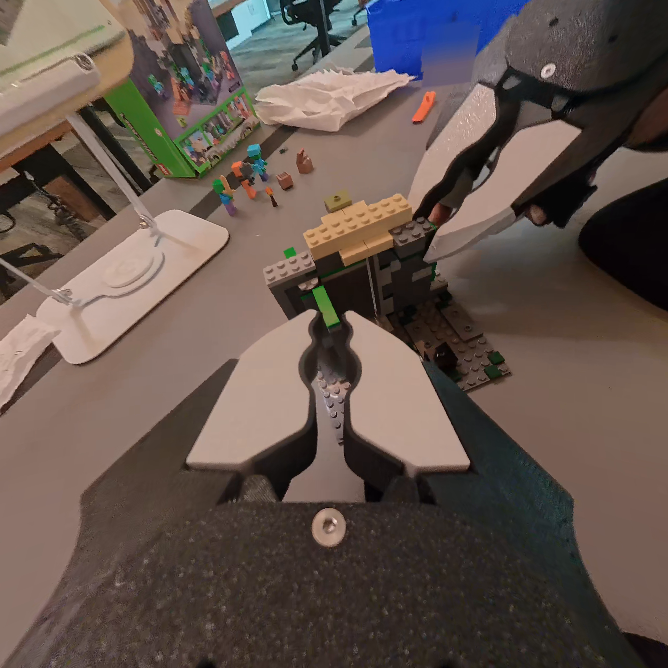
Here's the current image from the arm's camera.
Query: What is the depth value of point (247,48) (inches)?
Result: 159.8 in
Query: I need the actual distance from point (645,487) to point (376,71), not the on-screen one. (in inches)
Result: 27.0 in
Query: Say the depth of point (103,220). (in inches)
Result: 80.2 in
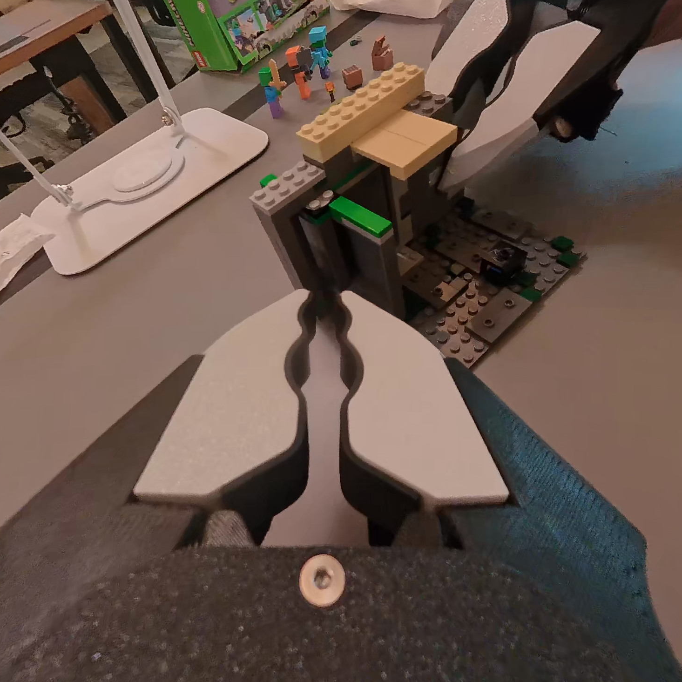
Query: What is the depth value of point (501,676) (inches)?
Result: 1.7 in
Query: I need the actual distance from point (582,128) to point (501,676), not the on-screen one. (in inches)
Result: 9.4 in
Query: Say the depth of point (389,117). (in inches)
Result: 6.6 in
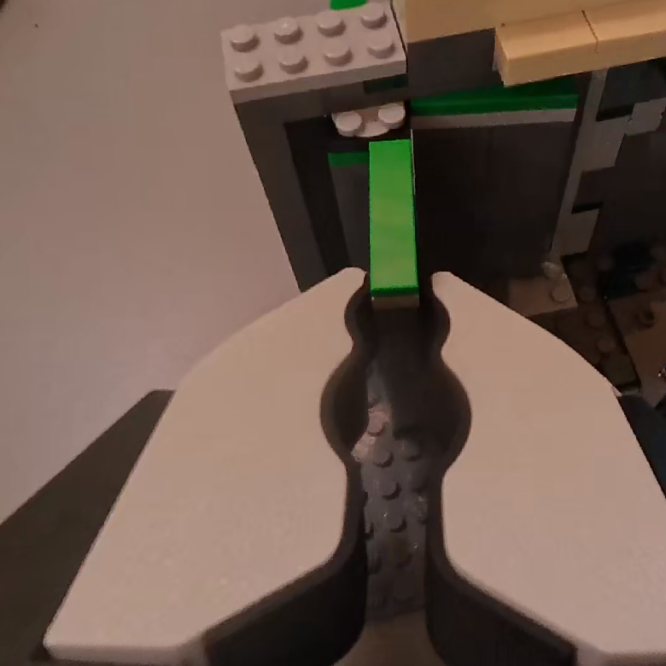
Query: What is the depth value of point (57,72) (inches)?
Result: 10.1 in
Query: I need the actual distance from point (572,38) to point (69,322), not the on-screen one. (in inches)
Result: 6.1 in
Query: Say the depth of point (174,237). (in inches)
Result: 8.5 in
